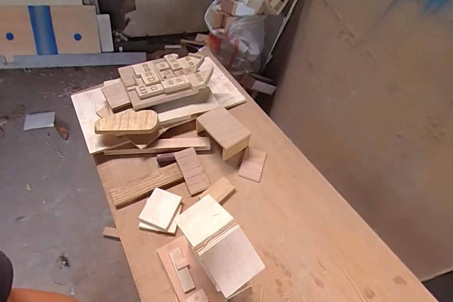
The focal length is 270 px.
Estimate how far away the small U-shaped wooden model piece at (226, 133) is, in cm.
77.0
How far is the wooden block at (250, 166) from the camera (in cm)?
74.3
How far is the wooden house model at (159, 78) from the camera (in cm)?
85.3
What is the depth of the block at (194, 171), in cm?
72.3
